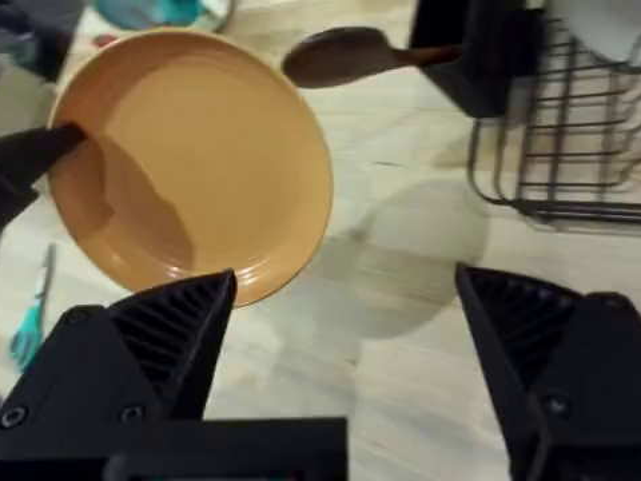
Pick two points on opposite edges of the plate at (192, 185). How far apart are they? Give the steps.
Physical size ≈ 16.6 cm
Edges: (78, 149), (331, 182)
Size in pixels = sqrt((331 - 78)^2 + (182 - 149)^2) = 255 px
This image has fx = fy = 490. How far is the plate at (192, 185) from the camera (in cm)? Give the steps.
Depth = focal length * physical size / size in pixels = 490 * 16.6 / 255 = 31.9 cm
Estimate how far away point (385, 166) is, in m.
0.532
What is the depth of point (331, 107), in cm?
59.5
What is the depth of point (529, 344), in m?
0.136
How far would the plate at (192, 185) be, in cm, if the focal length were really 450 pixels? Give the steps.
Depth = focal length * physical size / size in pixels = 450 * 16.6 / 255 = 29.3 cm
